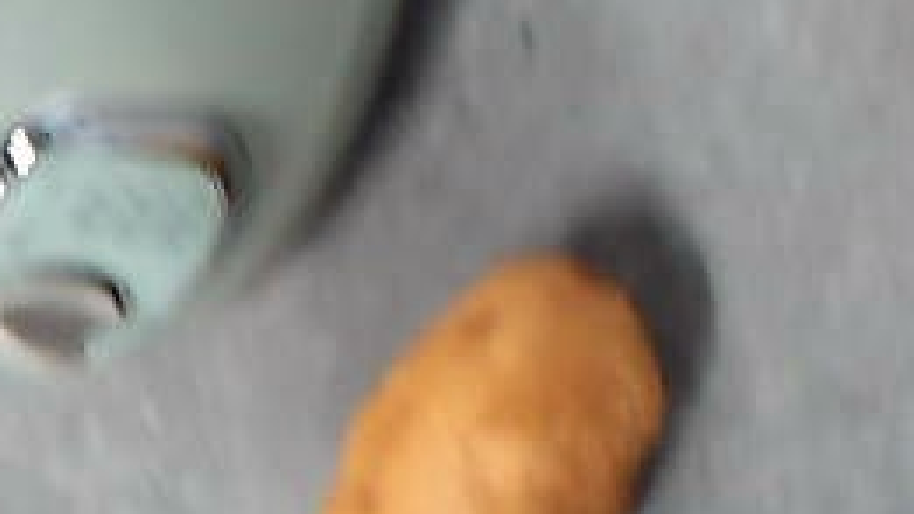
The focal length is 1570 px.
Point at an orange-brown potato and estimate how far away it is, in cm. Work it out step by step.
Position in the image: (495, 449)
Opposite edges: (381, 388), (634, 489)
Span in pixels = √((634 - 381)² + (489 - 388)²) = 272 px
Real span ≈ 6.0 cm
Distance = focal length · real span / span in pixels = 1570 · 6.0 / 272 = 34.6 cm
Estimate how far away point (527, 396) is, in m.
0.328
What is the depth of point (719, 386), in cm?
34.8
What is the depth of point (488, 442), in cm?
32.9
